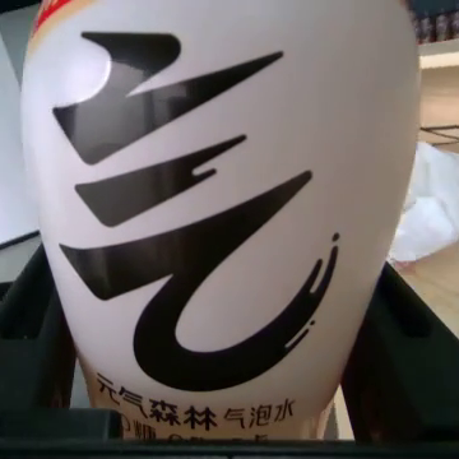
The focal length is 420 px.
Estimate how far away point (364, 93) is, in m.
0.057
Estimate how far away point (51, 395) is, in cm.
7.5
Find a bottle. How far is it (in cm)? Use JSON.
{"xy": [219, 204], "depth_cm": 6.0}
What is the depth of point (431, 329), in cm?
8.0
